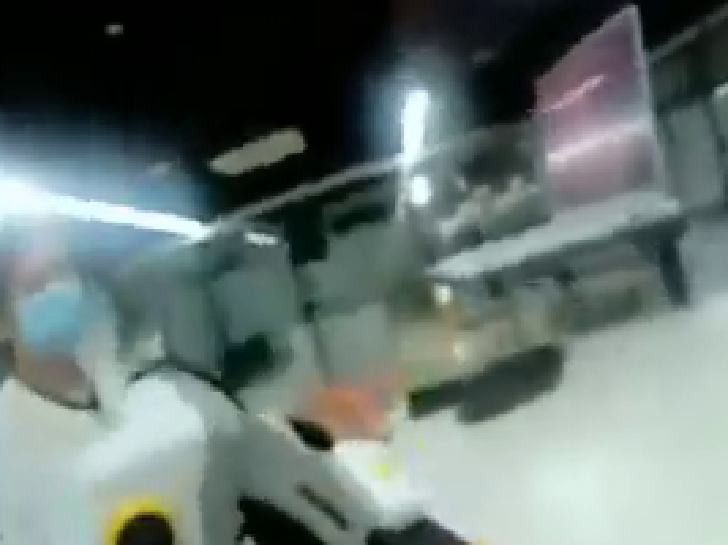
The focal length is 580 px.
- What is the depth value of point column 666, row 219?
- Approx. 57.2 cm.
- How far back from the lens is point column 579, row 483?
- Approx. 28.6 cm.
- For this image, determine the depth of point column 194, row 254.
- Approx. 450.9 cm.
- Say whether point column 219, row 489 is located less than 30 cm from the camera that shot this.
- Yep.
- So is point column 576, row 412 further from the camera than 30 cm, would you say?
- Yep.
